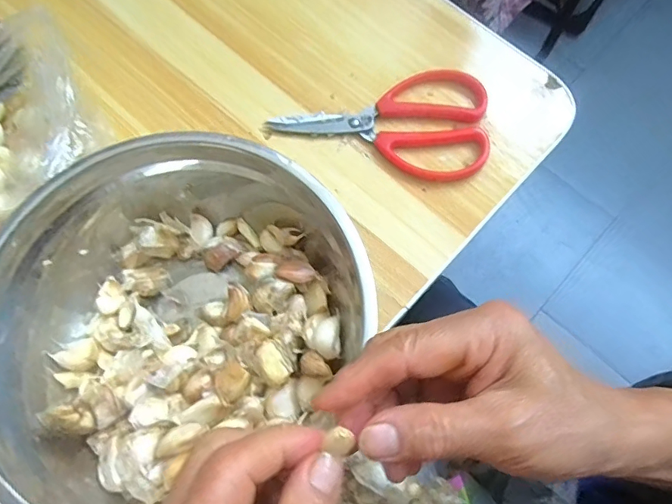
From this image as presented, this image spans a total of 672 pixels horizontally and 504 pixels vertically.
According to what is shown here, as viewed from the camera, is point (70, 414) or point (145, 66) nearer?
point (70, 414)

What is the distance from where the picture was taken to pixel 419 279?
365 millimetres

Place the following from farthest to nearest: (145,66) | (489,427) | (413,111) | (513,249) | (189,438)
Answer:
(513,249), (145,66), (413,111), (189,438), (489,427)

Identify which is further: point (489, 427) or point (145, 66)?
point (145, 66)

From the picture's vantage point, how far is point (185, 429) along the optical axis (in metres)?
0.30

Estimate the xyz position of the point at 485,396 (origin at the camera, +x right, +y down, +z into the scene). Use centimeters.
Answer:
(6.7, 6.5, 20.6)

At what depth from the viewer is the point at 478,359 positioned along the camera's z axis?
0.21 metres

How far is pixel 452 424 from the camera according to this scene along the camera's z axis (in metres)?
0.20

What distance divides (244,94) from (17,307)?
24.1 cm

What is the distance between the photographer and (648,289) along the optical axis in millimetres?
1065

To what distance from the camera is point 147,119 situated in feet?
1.42

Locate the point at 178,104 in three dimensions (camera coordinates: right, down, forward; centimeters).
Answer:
(-13.8, -12.9, 43.6)

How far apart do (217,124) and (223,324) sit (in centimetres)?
17.9

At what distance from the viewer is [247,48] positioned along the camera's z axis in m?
0.45

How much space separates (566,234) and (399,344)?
41.16 inches

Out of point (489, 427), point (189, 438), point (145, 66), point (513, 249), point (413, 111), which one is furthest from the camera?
point (513, 249)

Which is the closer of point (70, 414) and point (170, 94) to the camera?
point (70, 414)

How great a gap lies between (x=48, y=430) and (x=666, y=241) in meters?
1.24

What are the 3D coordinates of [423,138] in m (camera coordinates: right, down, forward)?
(0.074, -0.096, 0.402)

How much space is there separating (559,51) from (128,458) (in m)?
1.37

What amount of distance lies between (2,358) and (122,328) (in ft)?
0.23

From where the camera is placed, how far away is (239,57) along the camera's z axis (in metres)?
0.45

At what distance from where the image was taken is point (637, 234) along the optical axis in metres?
1.09
